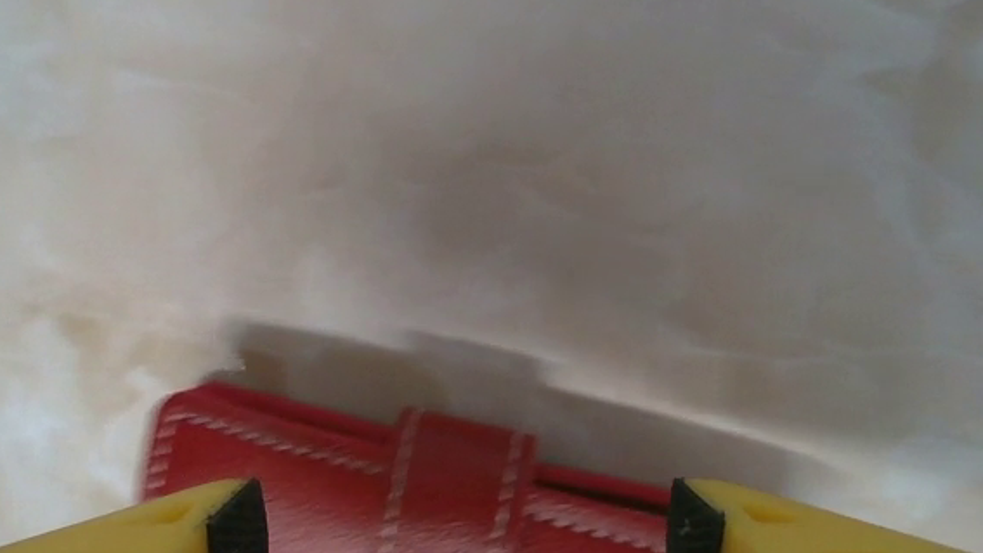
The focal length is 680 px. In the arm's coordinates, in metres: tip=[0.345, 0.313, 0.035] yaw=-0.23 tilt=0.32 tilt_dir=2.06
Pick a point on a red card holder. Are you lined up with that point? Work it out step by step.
Red card holder: at (430, 517)
Going straight down, the gripper lands at: (481, 475)
Offset right in the image ~ -0.008 m
Offset up in the image ~ -0.007 m
Image right, in the arm's axes = (cos(yaw), sin(yaw)) = (cos(-0.23), sin(-0.23)) = (0.974, -0.228)
Image up, in the arm's axes = (-sin(yaw), cos(yaw)) = (0.228, 0.974)
Move = offset right * image right + offset up * image up = -0.008 * (0.974, -0.228) + (-0.007) * (0.228, 0.974) = (-0.009, -0.005) m
Goal = tip + move = (0.345, 0.313) + (-0.009, -0.005) = (0.336, 0.308) m
Length of the move = sqrt((-0.009)**2 + (-0.005)**2) = 0.010 m
Lined up (within 0.02 m)? 0.010 < 0.02, so yes
